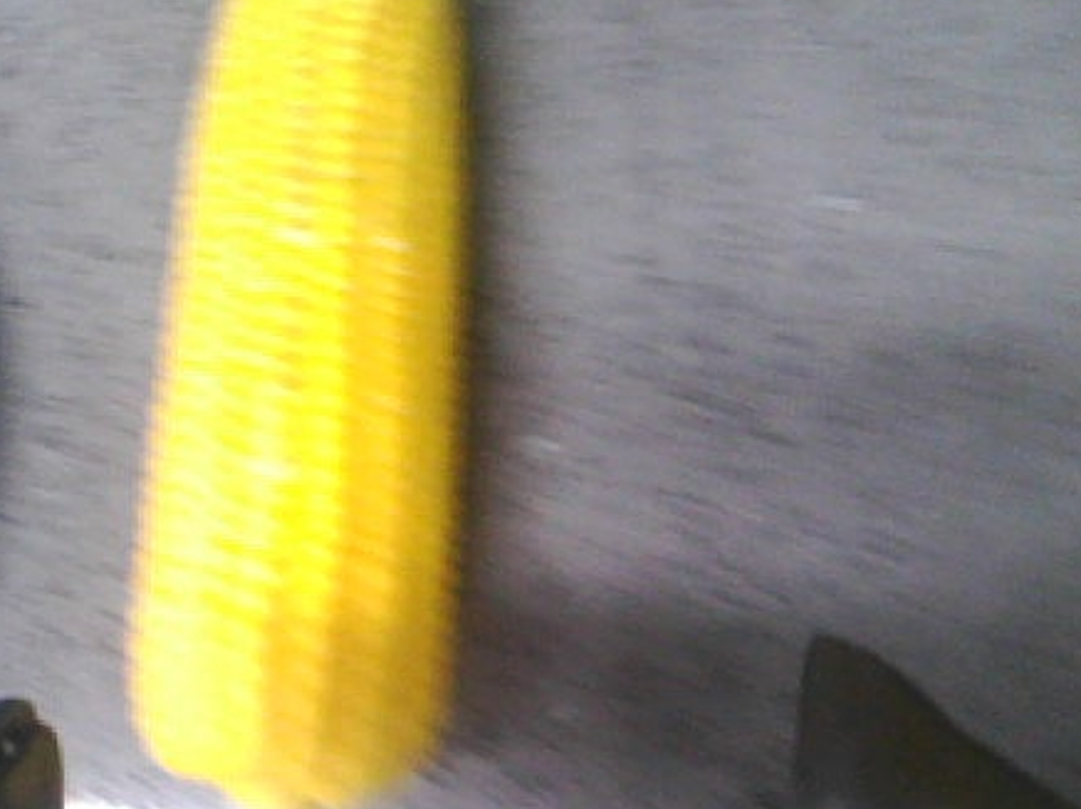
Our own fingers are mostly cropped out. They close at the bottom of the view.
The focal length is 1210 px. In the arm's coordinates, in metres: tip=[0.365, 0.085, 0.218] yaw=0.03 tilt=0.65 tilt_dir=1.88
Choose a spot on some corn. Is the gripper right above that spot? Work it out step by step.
Corn: pixel (290, 629)
Spot straight below the gripper: (565, 778)
Offset right in the picture ≈ -0.033 m
Offset up in the picture ≈ 0.022 m
Picture right, in the arm's axes = (cos(yaw), sin(yaw)) = (cos(0.03), sin(0.03)) = (1.000, 0.030)
Picture up, in the arm's axes = (-sin(yaw), cos(yaw)) = (-0.030, 1.000)
Move = offset right × picture right + offset up × picture up = -0.033 × (1.000, 0.030) + 0.022 × (-0.030, 1.000) = (-0.034, 0.021) m
Target = tip + move = (0.365, 0.085) + (-0.034, 0.021) = (0.331, 0.106) m
Distance to move = √((-0.034)² + 0.021²) = 0.040 m
Lined up (within 0.02 m)? 0.040 ≥ 0.02, so no
